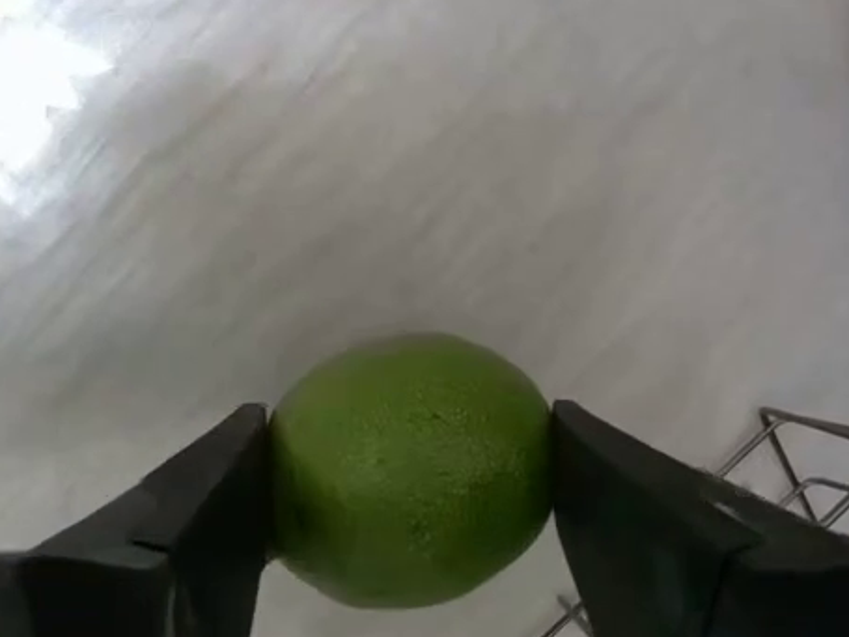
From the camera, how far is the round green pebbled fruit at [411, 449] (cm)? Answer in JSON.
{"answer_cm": 8.9}

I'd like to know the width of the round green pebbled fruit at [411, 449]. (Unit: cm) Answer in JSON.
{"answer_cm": 4.3}

